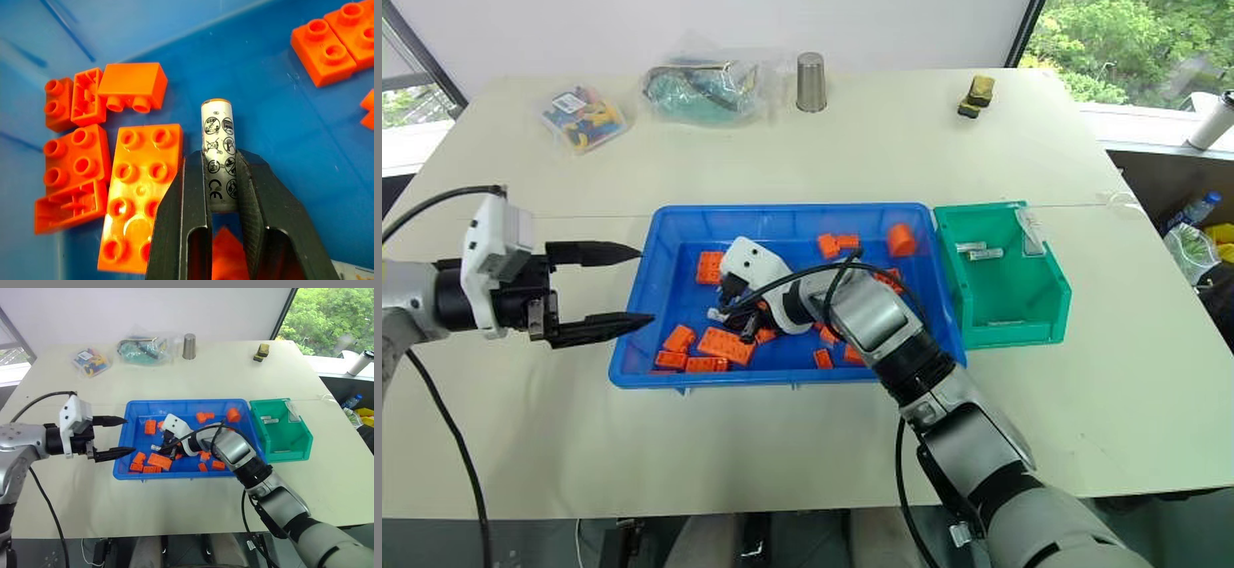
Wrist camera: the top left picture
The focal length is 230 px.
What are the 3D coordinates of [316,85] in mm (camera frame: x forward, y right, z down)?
(119, 69, -29)

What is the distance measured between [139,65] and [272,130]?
0.081 metres

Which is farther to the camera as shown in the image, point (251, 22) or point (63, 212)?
point (251, 22)

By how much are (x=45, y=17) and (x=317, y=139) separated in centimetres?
15.4

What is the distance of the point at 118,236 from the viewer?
0.095 m

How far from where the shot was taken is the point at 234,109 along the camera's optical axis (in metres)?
0.127

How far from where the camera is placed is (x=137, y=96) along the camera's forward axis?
126mm

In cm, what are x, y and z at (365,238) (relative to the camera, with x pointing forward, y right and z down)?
(9.3, 7.4, 4.0)

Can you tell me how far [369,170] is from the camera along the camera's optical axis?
0.333 ft

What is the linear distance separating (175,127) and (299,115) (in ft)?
0.210

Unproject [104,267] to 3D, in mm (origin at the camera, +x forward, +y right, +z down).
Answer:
(92, -32, 51)

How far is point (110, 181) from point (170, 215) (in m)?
0.055

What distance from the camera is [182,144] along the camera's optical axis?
0.119 m

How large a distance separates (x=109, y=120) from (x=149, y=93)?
3.6 centimetres

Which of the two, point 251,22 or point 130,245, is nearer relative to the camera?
point 130,245

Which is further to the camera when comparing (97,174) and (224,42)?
(224,42)

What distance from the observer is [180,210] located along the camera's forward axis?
0.214 feet

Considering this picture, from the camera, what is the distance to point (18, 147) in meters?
0.120

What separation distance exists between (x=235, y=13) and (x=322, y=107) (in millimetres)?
83

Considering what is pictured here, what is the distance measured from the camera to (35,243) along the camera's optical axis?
0.109 metres

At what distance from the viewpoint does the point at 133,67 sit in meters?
0.132
